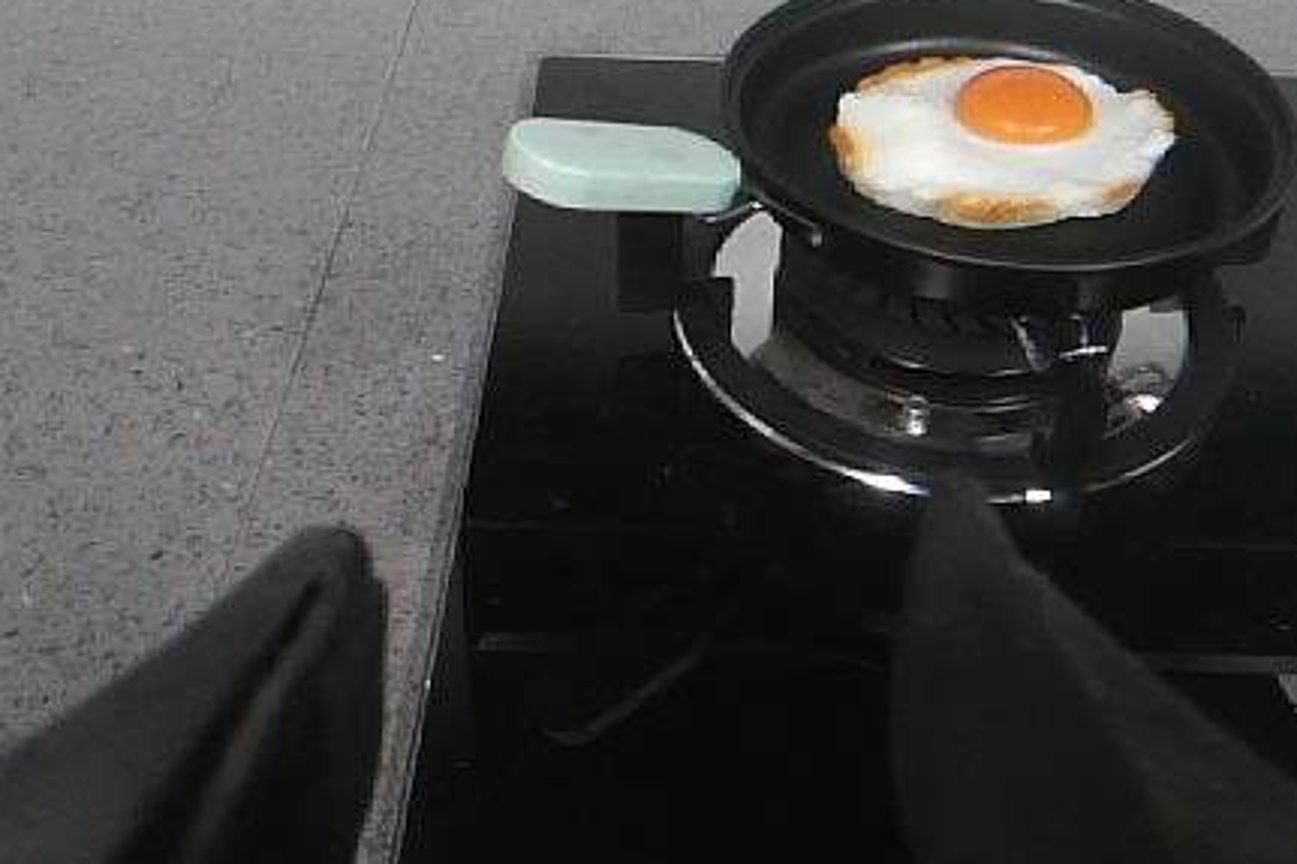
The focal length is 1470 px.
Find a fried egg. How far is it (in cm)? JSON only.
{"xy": [952, 139], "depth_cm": 43.3}
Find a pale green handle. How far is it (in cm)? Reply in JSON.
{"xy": [570, 164], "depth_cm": 34.5}
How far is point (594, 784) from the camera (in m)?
0.35
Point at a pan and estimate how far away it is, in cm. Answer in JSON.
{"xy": [1205, 209], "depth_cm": 41.7}
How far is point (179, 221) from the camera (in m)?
0.53
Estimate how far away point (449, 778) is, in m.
0.35
